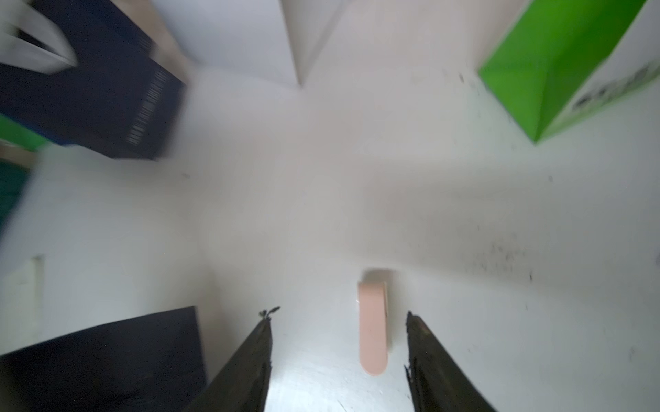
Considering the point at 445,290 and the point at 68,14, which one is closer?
the point at 445,290

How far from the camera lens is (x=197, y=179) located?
0.300 m

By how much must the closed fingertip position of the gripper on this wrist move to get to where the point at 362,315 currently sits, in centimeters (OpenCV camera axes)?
(2.5, 5.0, 12.3)

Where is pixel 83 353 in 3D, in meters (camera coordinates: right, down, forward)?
(-0.155, 0.087, 0.142)

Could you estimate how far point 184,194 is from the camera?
11.74 inches

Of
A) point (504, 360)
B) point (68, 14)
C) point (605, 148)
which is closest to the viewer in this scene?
point (504, 360)

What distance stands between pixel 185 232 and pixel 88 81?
0.656ft

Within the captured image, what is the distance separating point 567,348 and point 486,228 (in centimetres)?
10.3

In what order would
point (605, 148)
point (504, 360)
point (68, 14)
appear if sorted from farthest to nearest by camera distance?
point (68, 14) > point (605, 148) > point (504, 360)

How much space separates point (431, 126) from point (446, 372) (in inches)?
9.33

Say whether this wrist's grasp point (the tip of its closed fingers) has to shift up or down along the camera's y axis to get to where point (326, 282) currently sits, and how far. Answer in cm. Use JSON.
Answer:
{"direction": "down", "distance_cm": 2.6}

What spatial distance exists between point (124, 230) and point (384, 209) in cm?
33.6

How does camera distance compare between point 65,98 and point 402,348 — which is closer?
point 402,348

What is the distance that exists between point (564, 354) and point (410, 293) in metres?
0.123

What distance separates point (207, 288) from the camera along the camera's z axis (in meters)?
0.259

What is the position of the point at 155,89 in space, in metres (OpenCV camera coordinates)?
(-0.252, -0.147, 0.324)

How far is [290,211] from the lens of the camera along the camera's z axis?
262mm

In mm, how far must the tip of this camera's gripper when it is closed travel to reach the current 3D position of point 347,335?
141

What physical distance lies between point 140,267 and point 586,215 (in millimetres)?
476

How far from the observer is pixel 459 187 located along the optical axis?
0.234m

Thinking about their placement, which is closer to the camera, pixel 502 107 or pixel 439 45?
pixel 502 107

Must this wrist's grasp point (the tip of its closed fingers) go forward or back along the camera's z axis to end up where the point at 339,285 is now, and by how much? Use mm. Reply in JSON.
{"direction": "forward", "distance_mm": 136}

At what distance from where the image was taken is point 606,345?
0.182 metres

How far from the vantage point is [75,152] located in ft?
1.183

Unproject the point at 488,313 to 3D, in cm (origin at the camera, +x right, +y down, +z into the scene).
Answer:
(13.4, 9.2, 20.2)

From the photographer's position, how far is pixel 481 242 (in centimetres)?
21.8

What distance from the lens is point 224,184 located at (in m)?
0.290
